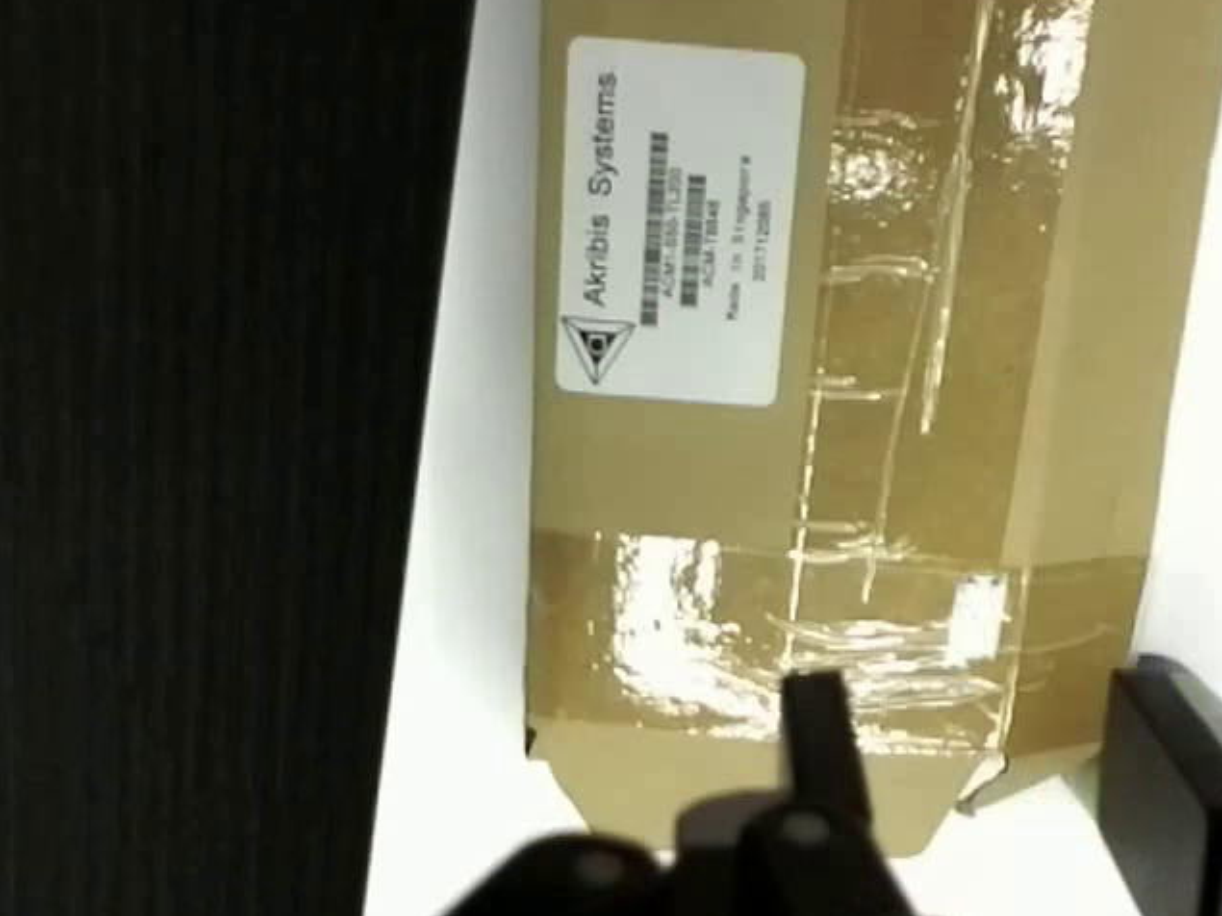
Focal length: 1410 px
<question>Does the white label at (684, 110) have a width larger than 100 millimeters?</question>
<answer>Nope</answer>
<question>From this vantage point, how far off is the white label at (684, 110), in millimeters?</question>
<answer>303 millimeters</answer>
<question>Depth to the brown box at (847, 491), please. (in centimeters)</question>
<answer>34.6 centimeters</answer>
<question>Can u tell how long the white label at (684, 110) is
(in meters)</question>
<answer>0.078 meters</answer>
